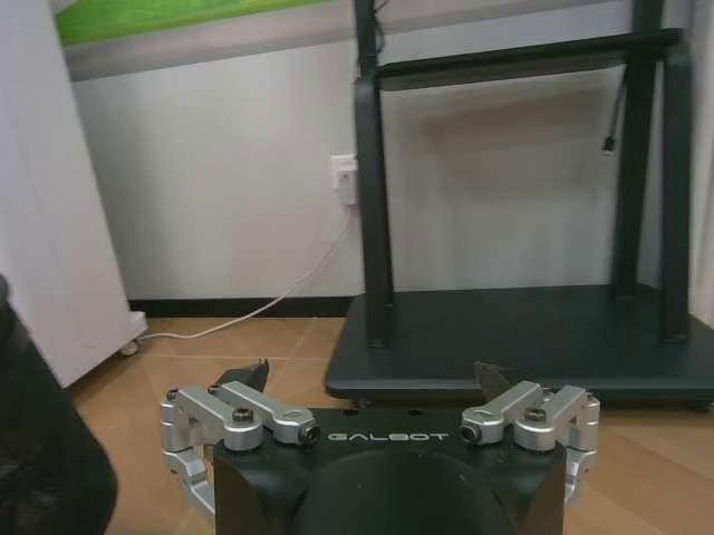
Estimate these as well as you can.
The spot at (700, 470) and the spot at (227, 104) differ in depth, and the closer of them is the spot at (700, 470).
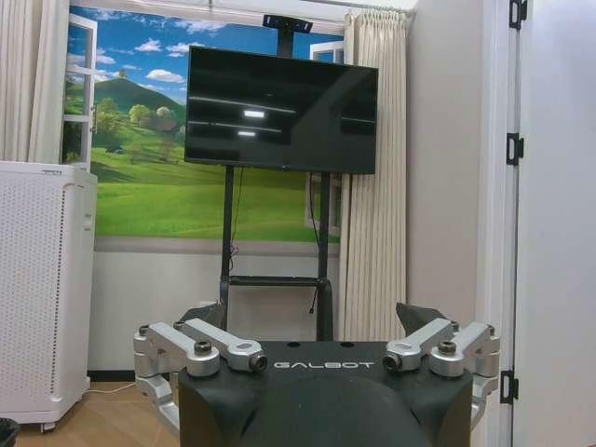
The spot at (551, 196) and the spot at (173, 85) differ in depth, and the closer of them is the spot at (551, 196).
